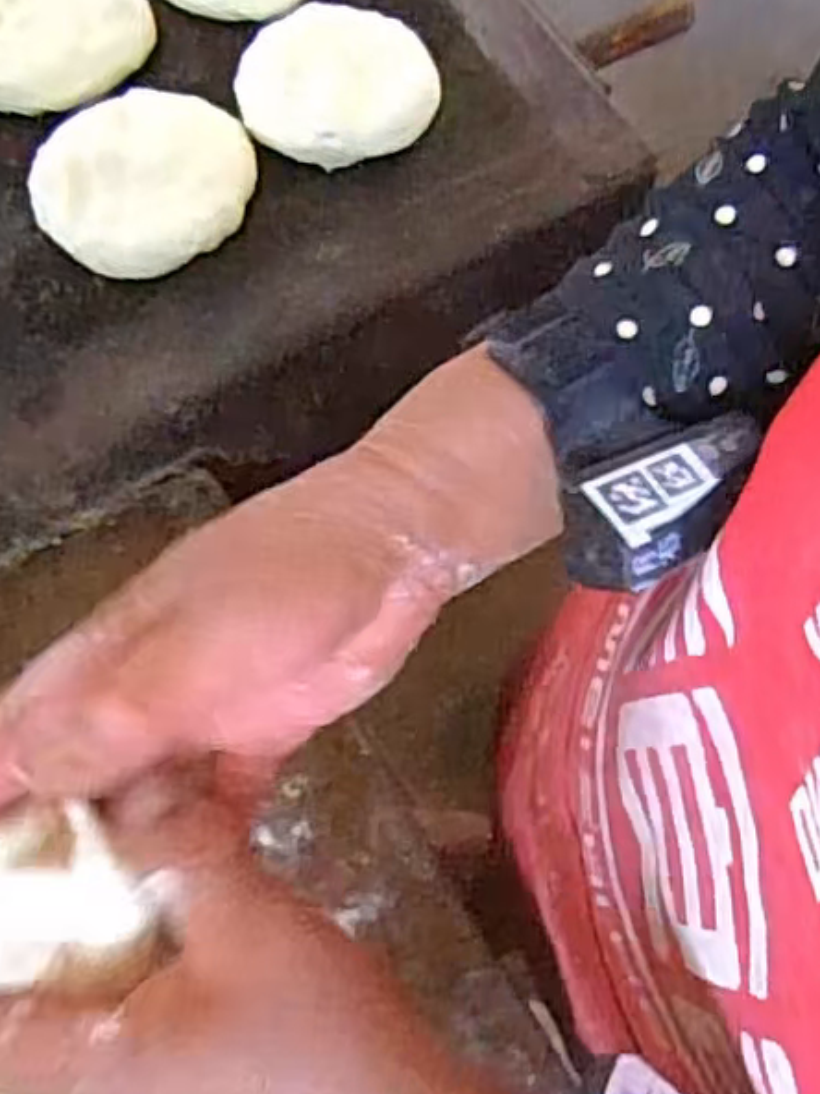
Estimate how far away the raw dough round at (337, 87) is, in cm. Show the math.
Opposite edges: (232, 88), (442, 88)
True span ≈ 12.4 cm
Span in pixels = 442 - 232 = 210 px
Focal length ≈ 1110 px
Depth = focal length × true span / span in pixels = 1110 × 12.4 / 210 = 65.5 cm
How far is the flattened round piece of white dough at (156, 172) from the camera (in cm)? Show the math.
Opposite edges: (27, 184), (258, 184)
True span ≈ 12.8 cm
Span in pixels = 258 - 27 = 231 px
Depth = focal length × true span / span in pixels = 1110 × 12.8 / 231 = 61.5 cm
